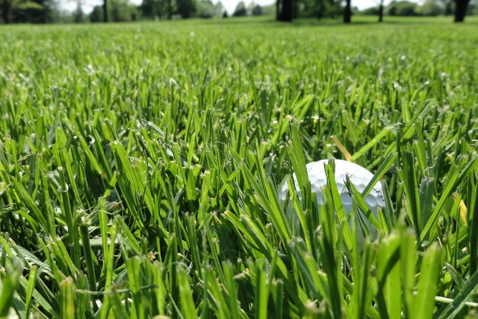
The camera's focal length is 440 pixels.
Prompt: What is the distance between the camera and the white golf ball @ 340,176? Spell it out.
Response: Nineteen centimetres.

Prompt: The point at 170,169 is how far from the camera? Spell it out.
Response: Nineteen centimetres.

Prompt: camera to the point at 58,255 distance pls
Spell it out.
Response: Eighteen centimetres.

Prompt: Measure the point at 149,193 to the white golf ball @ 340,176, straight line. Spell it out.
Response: Eight centimetres.

